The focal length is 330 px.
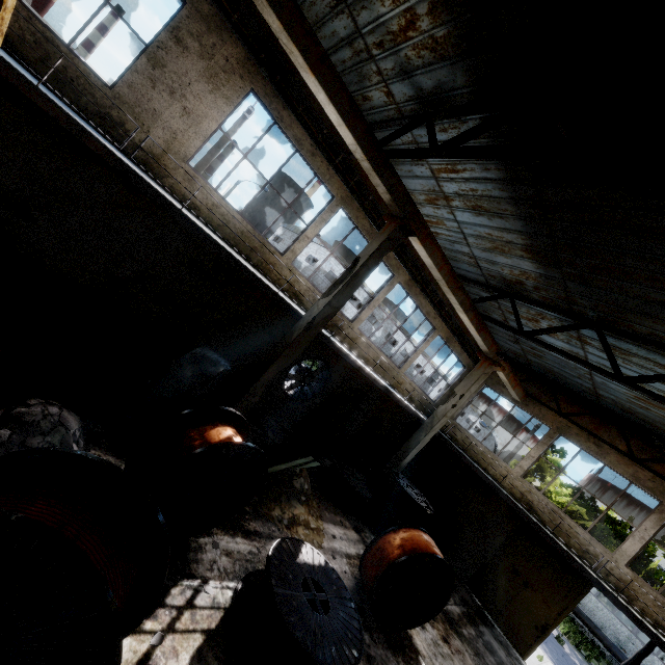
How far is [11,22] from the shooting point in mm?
6562

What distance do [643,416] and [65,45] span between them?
801 inches

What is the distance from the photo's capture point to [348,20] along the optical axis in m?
7.24

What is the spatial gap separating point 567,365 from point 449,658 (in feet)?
35.6

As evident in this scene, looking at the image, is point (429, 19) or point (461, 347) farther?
point (461, 347)

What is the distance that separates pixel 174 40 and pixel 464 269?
11.3m

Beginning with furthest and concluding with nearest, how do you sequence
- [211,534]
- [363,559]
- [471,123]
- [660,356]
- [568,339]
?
[568,339] > [660,356] > [363,559] > [471,123] > [211,534]

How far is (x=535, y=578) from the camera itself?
13.0 meters

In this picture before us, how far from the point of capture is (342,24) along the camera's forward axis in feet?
24.5

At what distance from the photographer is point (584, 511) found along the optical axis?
22.8 m

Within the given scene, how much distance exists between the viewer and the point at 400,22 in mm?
6395

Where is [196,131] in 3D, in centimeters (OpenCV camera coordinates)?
(-351, -520, 860)

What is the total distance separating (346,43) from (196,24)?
11.5 ft

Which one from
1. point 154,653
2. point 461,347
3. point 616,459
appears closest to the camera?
point 154,653

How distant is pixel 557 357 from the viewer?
13695 mm

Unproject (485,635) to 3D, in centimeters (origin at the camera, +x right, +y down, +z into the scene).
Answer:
(527, 1042, 1144)

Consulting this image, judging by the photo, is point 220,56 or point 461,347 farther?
point 461,347

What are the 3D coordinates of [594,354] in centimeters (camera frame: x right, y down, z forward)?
(896, 76, 1135)

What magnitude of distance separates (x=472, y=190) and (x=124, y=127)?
8.85 metres

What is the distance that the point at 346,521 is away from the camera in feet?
35.2

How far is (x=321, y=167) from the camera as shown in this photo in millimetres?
10398

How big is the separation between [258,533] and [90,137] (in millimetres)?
8385

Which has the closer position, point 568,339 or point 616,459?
point 568,339
